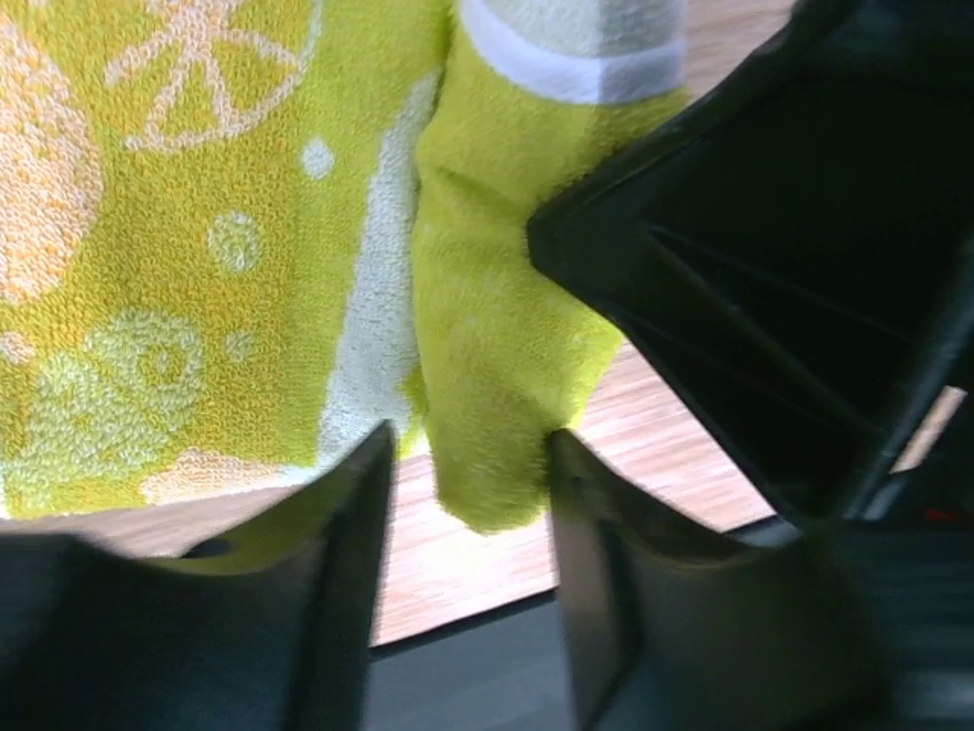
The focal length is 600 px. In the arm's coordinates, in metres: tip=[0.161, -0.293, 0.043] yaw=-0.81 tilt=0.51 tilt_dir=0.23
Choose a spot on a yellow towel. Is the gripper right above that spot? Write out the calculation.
Yellow towel: pixel (268, 201)
Spot straight below the gripper: (475, 442)
Offset right in the image ≈ -0.042 m
Offset up in the image ≈ 0.058 m
Image right, in the arm's axes = (cos(yaw), sin(yaw)) = (cos(-0.81), sin(-0.81)) = (0.689, -0.724)
Image up, in the arm's axes = (-sin(yaw), cos(yaw)) = (0.724, 0.689)
Move = offset right * image right + offset up * image up = -0.042 * (0.689, -0.724) + 0.058 * (0.724, 0.689) = (0.013, 0.070) m
Target = tip + move = (0.161, -0.293) + (0.013, 0.070) = (0.174, -0.223) m
Distance to move = sqrt(0.013^2 + 0.070^2) = 0.071 m
Lined up (within 0.02 m)? 0.071 >= 0.02, so no
